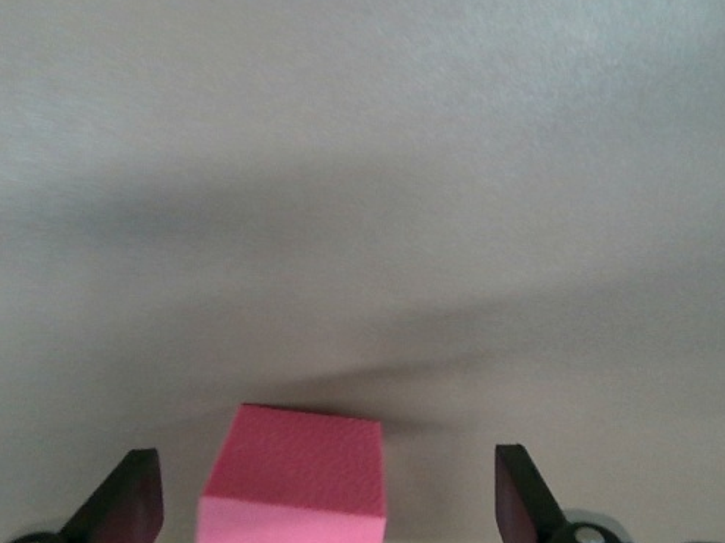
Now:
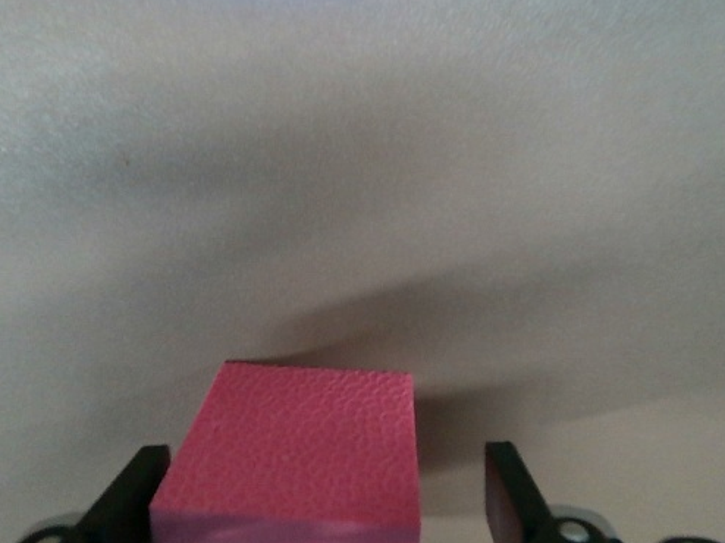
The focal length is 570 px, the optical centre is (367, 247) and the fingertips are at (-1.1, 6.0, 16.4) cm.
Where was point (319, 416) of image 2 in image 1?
[314, 445]
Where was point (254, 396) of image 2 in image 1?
[266, 430]
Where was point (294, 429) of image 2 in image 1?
[297, 452]
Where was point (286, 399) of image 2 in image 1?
[290, 433]
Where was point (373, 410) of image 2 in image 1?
[352, 443]
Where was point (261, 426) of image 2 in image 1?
[273, 449]
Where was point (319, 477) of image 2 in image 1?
[319, 485]
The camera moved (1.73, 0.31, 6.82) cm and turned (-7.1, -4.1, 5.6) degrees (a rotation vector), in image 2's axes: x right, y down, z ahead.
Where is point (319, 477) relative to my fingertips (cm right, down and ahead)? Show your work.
Same point in image 1: (319, 485)
Lens distortion: small
Without the rotation = (319, 485) rotated by (7.1, 4.1, -5.6) degrees = (380, 407)
Parallax in y = 407 − 477 = -70 px
Pixels from centre = 407 − 247 = 160 px
Depth = (focal length × move down − pixels from centre × move ahead) ÷ parallax = (570 × 0.31 − 160 × 6.82) ÷ (-70) = (176.7 − 1091.2) ÷ (-70) = -914.5 ÷ (-70) = 13.1 cm
Right of the camera = (x − centre x) × depth ÷ focal length = (319 − 367) × 13.1 ÷ 570 = -1.1 cm
Down from the camera = (y − centre y) × depth ÷ focal length = (477 − 247) × 13.1 ÷ 570 = 5.3 cm
From the fingertips = (right, down, depth) − fingertips = (-1.1, 5.3, 13.1) − (-1.1, 6.0, 16.4) = (0.0, -0.7, -3.3) cm
Between the fingers? maybe
